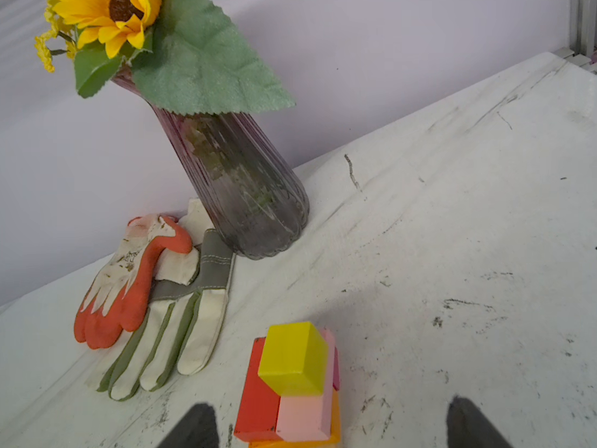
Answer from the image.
**If a printed copy of the photo were rotated by 180 degrees once, where would the orange-and-white glove be, left or right?**
Right.

**If a text caption were centered exactly between the yellow block at (291, 370) and the orange-and-white glove, on which side of the caption would the orange-and-white glove be: right or left?**
Left.

**Pulled directly away from the camera, would the orange-and-white glove lead the way ahead of the pink block at (306, 413)?**
Yes.

**Sorting objects by depth in ascending order, with depth measured from the camera, which comes last, the pink block at (306, 413) or the orange-and-white glove?**
The orange-and-white glove.

